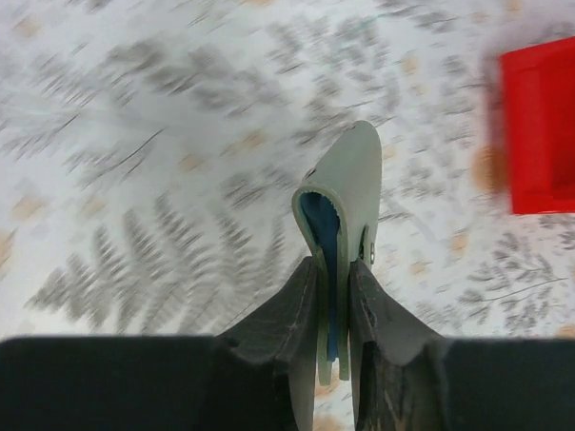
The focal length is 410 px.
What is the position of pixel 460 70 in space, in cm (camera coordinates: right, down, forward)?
(13.5, -11.3, 30.7)

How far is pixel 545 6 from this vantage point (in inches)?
12.89

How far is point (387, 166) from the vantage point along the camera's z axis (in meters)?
0.29

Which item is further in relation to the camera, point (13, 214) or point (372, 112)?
point (372, 112)

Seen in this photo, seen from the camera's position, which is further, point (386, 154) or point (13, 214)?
point (386, 154)

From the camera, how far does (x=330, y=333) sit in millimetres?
130

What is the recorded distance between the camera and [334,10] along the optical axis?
27.9cm

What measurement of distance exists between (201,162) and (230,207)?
33mm

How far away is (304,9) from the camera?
274 mm

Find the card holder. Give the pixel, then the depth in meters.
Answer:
(347, 191), 0.127 meters

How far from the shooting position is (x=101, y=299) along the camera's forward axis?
9.84 inches

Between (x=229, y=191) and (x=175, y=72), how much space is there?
78mm

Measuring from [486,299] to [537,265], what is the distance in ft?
0.20

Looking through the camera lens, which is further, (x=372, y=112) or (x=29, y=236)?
(x=372, y=112)

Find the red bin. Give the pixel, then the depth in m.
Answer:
(539, 172), 0.278 m

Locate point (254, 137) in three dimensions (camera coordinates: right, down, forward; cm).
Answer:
(-2.0, -5.0, 26.9)

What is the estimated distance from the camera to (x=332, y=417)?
29.0 cm

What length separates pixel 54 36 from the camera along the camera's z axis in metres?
0.24

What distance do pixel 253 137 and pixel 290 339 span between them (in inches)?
8.10
